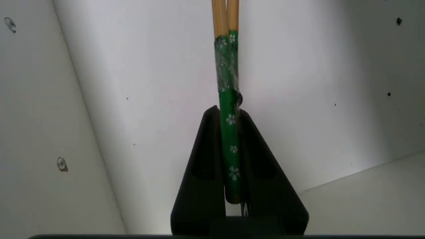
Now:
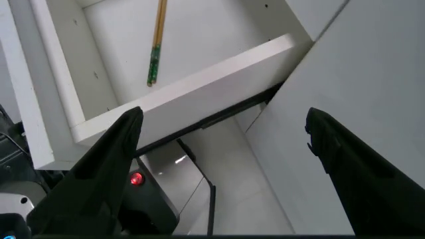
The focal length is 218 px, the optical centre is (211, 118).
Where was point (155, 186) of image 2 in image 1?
out of view
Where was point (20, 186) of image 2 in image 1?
out of view
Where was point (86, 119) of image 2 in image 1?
out of view
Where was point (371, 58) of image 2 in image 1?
out of view
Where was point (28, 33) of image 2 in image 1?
out of view
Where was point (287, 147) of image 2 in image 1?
out of view
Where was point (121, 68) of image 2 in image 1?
[104, 116]
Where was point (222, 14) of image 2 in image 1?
[311, 37]
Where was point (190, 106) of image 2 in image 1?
out of view
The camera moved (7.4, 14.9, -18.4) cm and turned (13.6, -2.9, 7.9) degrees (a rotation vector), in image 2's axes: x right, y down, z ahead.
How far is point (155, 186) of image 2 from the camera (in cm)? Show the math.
In image 1: out of view, so can't triangulate
Estimated depth ≈ 45.9 cm
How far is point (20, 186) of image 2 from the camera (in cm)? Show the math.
In image 1: out of view, so can't triangulate
Estimated depth ≈ 28.8 cm
